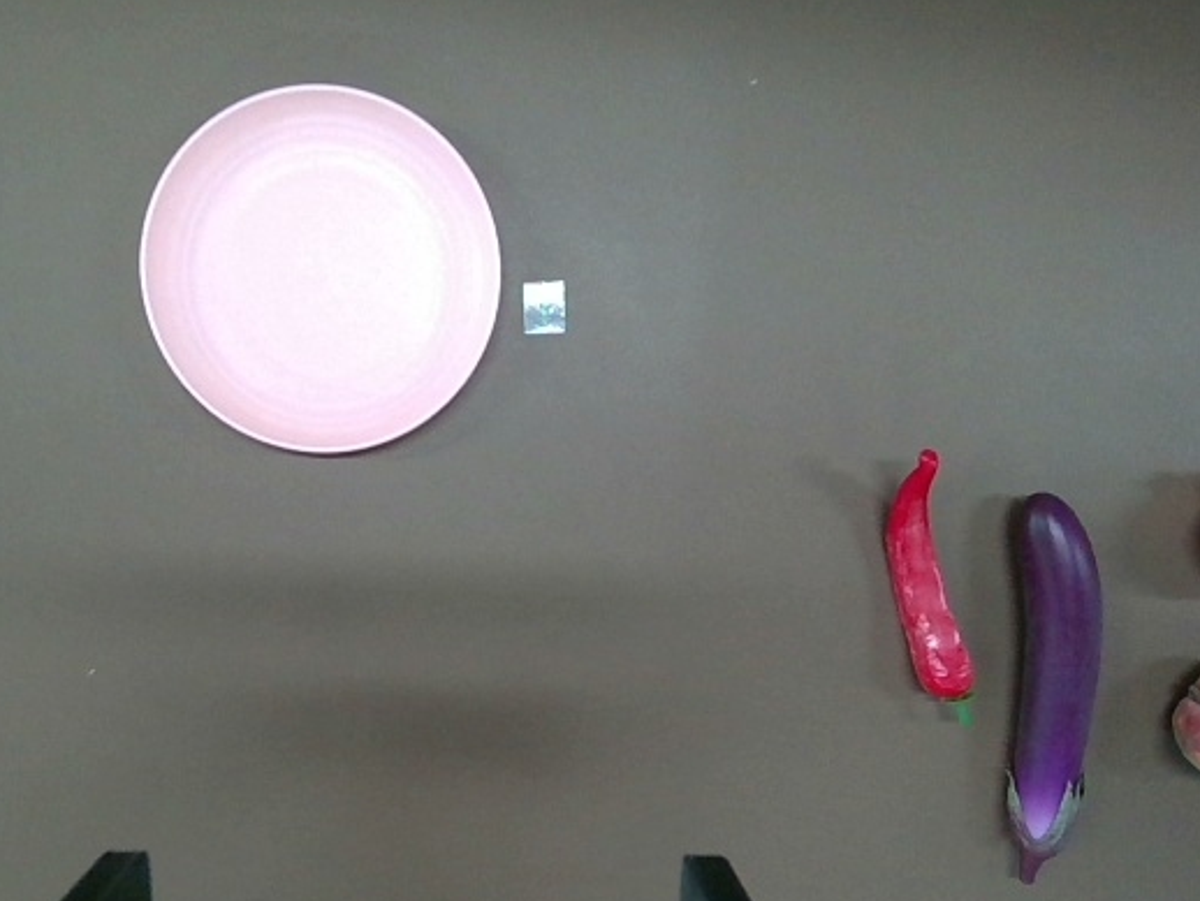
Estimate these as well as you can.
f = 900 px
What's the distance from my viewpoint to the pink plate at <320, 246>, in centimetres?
51.3 cm
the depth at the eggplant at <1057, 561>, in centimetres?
52.8 cm
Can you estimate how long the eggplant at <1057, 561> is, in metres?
0.222 m
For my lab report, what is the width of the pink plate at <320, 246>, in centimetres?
19.8 cm
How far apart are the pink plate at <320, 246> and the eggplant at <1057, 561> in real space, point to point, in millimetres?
470 mm
